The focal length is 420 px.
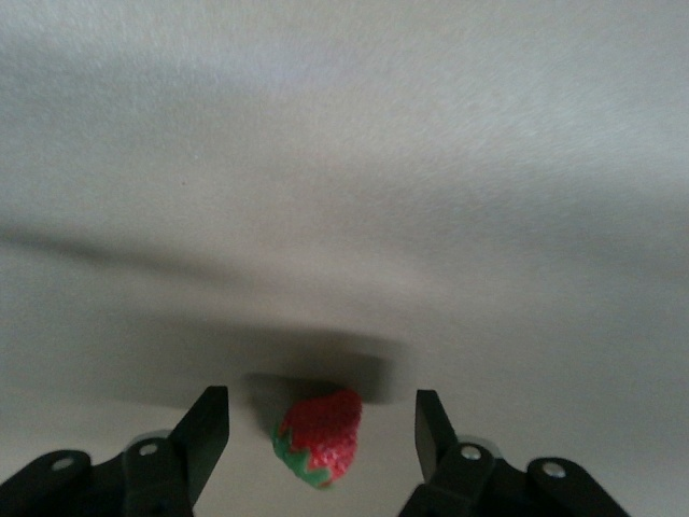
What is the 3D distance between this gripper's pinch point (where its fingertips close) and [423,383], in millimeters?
43

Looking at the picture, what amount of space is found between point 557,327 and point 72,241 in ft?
0.592

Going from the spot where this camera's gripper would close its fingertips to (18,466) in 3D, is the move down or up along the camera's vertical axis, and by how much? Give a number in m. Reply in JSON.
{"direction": "down", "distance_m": 0.018}

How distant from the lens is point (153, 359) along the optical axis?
15.5cm

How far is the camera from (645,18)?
0.132 meters

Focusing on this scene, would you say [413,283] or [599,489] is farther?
[413,283]

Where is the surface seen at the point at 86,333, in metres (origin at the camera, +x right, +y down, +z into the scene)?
(-0.094, 0.025, 0.150)

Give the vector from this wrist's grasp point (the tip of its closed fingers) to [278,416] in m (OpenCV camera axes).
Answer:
(-0.018, -0.001, 0.003)

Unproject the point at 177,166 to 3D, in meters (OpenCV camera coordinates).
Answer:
(-0.055, -0.031, 0.135)

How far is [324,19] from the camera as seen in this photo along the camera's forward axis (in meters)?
0.125

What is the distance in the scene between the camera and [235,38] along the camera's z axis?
12.5 centimetres

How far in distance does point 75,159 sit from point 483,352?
0.160 m

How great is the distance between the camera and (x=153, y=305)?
148 millimetres

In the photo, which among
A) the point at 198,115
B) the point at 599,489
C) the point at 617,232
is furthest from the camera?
the point at 617,232

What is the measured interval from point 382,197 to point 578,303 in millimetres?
89

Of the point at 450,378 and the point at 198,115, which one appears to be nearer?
the point at 198,115

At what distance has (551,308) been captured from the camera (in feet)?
0.530

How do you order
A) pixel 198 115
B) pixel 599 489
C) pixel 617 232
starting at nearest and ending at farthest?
pixel 599 489
pixel 198 115
pixel 617 232

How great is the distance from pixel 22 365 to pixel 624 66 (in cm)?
23.4

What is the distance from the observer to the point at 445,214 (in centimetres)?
14.7

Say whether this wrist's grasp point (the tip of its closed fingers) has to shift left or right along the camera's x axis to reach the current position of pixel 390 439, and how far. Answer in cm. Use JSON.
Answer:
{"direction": "right", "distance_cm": 2.8}

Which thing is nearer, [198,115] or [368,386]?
[198,115]

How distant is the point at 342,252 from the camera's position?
5.83 inches

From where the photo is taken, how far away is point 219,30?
0.124 meters

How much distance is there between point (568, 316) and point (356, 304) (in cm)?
8.4

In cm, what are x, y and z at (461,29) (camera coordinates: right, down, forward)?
(3.5, -7.3, 12.9)

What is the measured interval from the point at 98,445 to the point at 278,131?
0.141 metres
